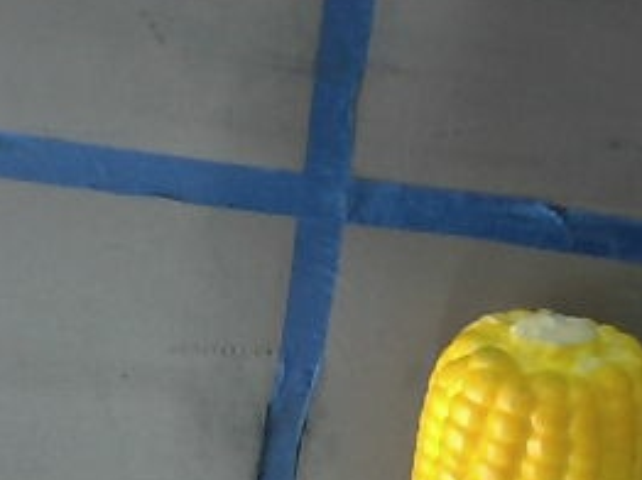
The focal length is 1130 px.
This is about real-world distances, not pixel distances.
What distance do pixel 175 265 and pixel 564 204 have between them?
0.088 metres

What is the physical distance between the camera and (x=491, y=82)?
0.797 ft

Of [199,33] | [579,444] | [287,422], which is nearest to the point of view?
[579,444]

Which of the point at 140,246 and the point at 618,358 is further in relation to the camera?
the point at 140,246

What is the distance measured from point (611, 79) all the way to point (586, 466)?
0.272ft

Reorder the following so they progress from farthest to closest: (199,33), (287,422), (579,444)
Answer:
(287,422), (199,33), (579,444)

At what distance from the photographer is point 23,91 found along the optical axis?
0.246 metres

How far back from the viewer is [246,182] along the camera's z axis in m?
0.251

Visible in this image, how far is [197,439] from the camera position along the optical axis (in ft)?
0.882

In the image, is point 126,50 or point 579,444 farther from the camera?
point 126,50

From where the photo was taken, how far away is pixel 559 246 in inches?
9.97

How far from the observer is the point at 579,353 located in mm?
224

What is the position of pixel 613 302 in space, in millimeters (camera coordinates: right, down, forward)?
(67, 14, 257)

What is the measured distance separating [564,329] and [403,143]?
0.175 feet

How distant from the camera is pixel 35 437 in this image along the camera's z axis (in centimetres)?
26.9

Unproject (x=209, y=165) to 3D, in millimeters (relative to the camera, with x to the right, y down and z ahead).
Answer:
(-24, -16, 250)

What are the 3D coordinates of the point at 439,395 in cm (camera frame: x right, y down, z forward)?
(2.5, 3.2, 23.1)

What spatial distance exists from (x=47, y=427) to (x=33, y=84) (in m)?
0.080

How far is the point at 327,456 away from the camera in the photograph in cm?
27.0

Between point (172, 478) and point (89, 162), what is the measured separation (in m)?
0.078

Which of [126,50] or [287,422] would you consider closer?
[126,50]

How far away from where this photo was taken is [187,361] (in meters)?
0.263

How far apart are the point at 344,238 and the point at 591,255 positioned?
5.6cm
